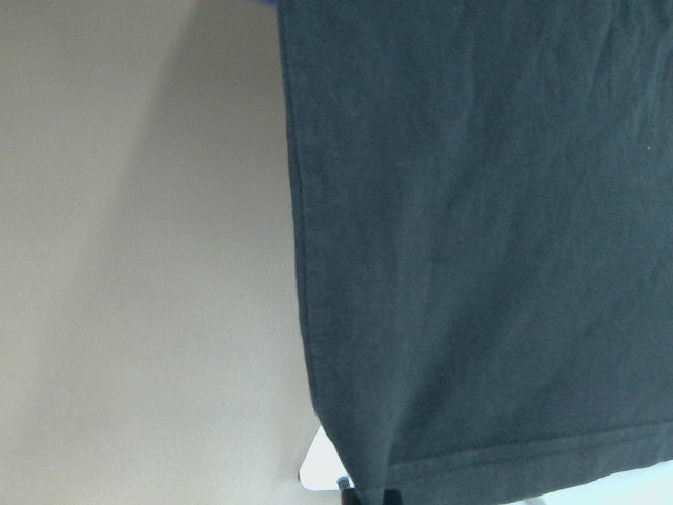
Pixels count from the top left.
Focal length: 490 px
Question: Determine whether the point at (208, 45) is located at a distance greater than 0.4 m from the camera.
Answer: No.

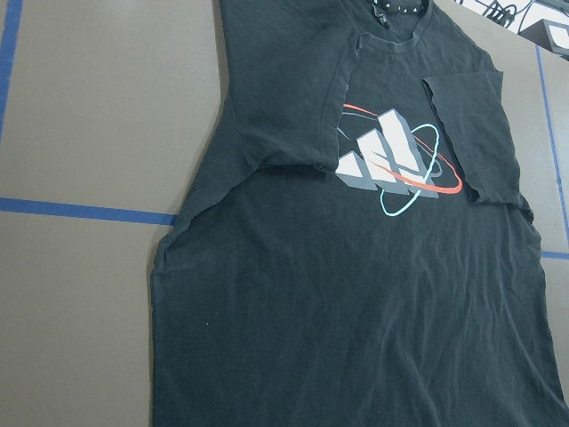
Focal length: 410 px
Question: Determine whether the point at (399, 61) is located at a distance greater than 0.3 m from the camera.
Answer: Yes.

